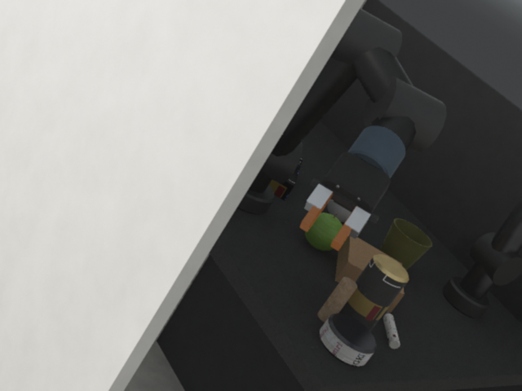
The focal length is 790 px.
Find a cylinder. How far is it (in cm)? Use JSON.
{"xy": [338, 298], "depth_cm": 123.1}
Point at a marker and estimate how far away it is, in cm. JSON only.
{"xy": [391, 331], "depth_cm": 131.0}
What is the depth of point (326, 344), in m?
1.177
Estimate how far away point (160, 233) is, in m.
0.800
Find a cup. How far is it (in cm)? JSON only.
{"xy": [404, 244], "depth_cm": 152.6}
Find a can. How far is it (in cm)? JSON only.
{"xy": [375, 290], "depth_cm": 123.2}
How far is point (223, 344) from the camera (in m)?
2.363
